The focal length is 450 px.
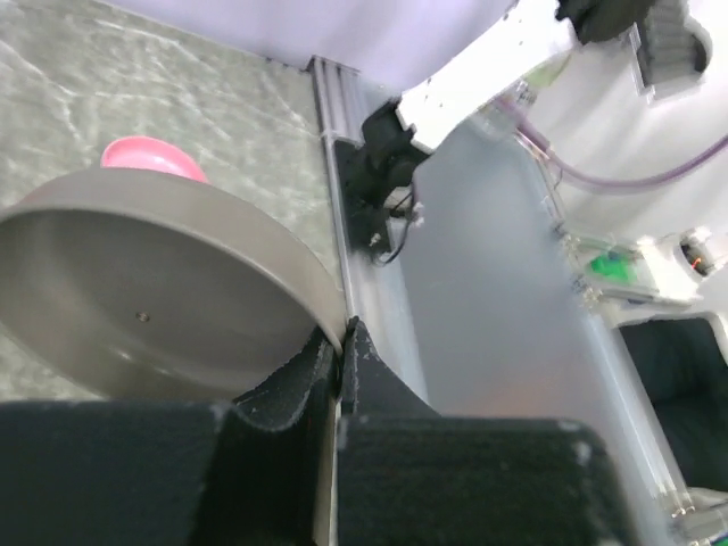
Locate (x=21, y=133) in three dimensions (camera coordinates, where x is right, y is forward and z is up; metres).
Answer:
(-0.353, 0.456, 0.147)

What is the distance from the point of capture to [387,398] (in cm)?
8.3

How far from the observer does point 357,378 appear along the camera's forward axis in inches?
3.70

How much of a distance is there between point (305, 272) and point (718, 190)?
1.241m

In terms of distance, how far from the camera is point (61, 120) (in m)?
0.485

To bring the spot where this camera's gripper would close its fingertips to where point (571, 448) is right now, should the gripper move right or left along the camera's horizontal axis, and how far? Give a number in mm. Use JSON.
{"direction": "right", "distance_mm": 21}

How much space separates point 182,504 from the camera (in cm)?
3.0

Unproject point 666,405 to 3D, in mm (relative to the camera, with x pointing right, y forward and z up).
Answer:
(607, 880, -259)

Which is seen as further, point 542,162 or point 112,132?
point 542,162

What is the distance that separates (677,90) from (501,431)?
2.509 ft

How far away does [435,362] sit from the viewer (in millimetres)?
588

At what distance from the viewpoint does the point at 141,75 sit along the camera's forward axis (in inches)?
22.37

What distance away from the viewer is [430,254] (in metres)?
0.684

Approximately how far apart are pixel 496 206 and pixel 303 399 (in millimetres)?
817

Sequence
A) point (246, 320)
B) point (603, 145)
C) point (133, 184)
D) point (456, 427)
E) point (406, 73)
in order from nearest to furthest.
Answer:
point (456, 427) < point (133, 184) < point (246, 320) < point (406, 73) < point (603, 145)

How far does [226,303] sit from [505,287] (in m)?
0.645

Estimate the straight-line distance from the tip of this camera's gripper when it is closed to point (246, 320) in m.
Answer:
0.040

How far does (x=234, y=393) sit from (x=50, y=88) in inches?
20.02

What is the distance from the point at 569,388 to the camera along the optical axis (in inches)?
27.54

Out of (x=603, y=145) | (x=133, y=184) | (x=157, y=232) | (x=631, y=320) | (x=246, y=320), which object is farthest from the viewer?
(x=603, y=145)

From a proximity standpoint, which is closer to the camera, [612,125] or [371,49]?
[371,49]

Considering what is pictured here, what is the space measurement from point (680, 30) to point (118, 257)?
0.772m

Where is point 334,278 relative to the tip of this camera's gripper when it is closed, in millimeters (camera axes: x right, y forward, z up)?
(-29, 423, 15)

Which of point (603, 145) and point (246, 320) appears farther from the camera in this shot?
point (603, 145)

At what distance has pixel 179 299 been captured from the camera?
0.164 metres

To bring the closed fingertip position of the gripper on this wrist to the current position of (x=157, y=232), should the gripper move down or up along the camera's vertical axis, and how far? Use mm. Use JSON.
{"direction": "up", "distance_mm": 31}

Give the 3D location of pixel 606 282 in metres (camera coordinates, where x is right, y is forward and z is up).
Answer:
(0.483, 0.874, -0.013)
